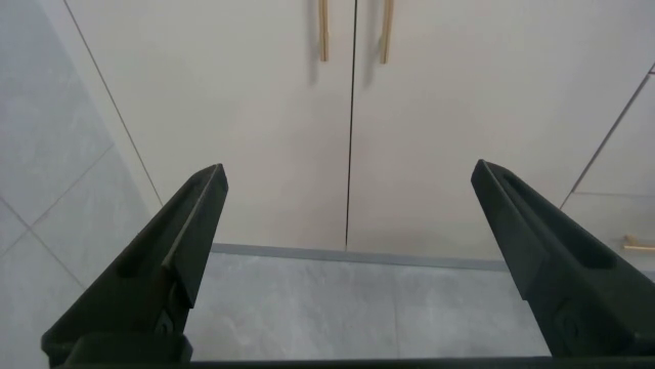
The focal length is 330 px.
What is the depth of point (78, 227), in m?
0.523
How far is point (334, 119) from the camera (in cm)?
49.4
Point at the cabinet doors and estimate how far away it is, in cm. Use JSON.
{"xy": [460, 122], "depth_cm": 48.1}
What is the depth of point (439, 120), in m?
0.481
